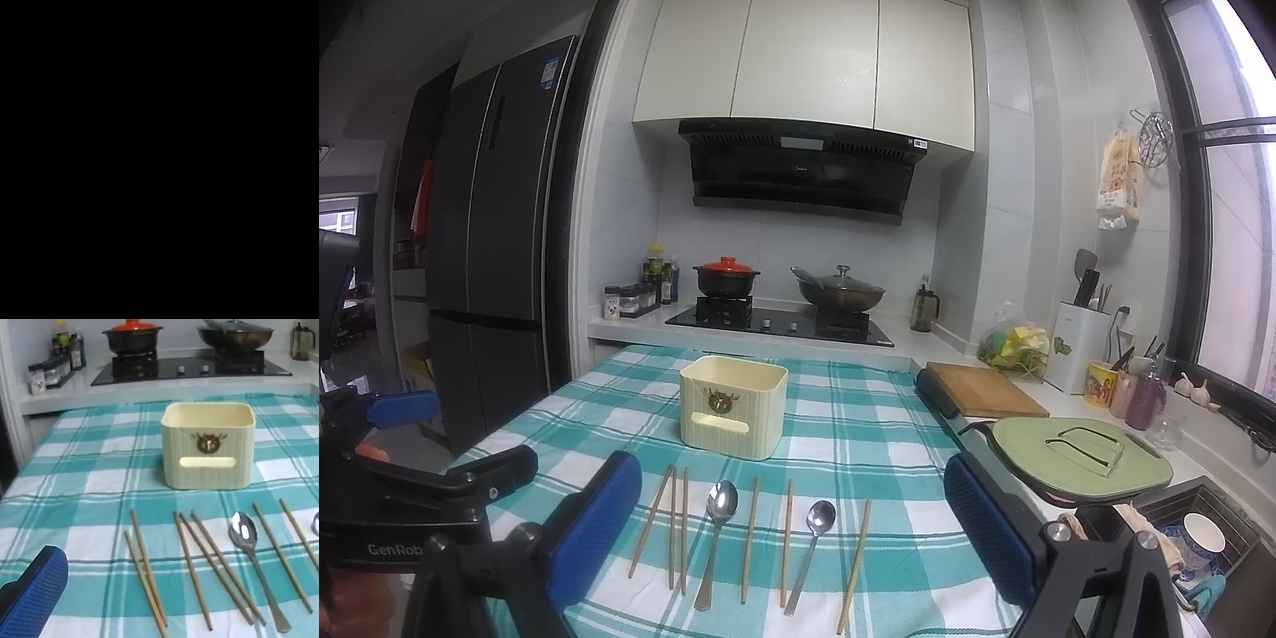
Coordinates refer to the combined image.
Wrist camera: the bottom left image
Tell me if the large spoon @ (x=255, y=560) is nearer to the camera than 20 cm. Reply YES or NO.
=> NO
whats closer to the camera the cream utensil box @ (x=208, y=445) or the wok @ (x=235, y=335)
=> cream utensil box
What depth would a depth sensor at the camera report for the teal checked cloth @ (x=77, y=491), in centimetres? Leave out the unit.
=> 57.9
Estimate the camera's range to the stove @ (x=192, y=368). I need it in centimetres. Leave out the unit.
=> 117.8
